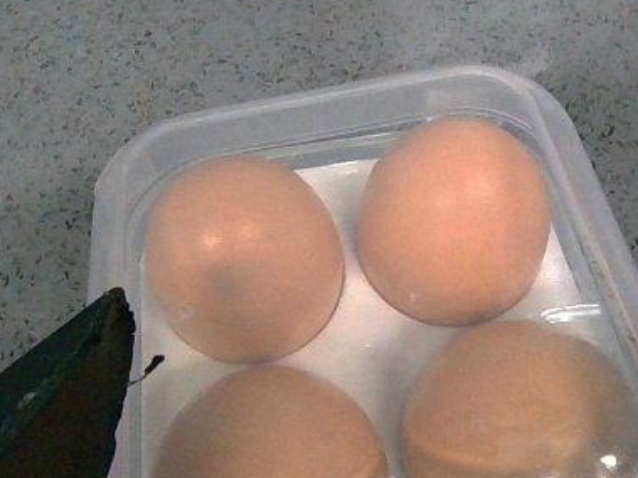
> Teleop here, how wide is the egg @ (455, 206) so I can set the jaws (mm)? A rough figure will do.
About 38 mm
> What depth does the camera see the egg @ (455, 206) at (mm)? A rough figure will do.
About 130 mm
